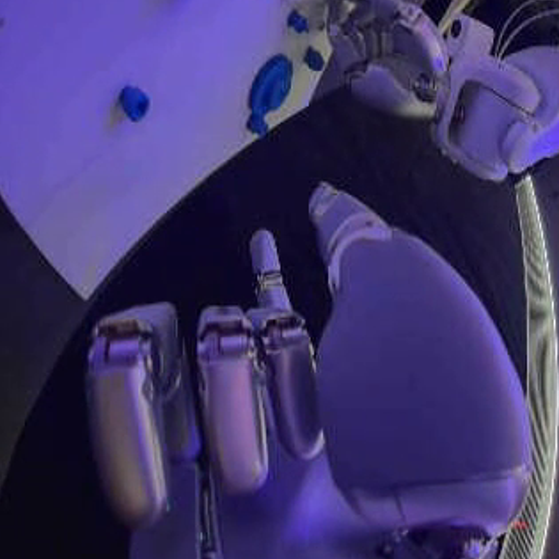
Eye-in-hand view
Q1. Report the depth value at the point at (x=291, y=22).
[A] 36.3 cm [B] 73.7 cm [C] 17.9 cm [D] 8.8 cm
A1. C

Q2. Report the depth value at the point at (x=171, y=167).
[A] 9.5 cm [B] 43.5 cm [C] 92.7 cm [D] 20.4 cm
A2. D

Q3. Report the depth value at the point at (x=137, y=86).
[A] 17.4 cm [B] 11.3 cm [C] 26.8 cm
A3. B

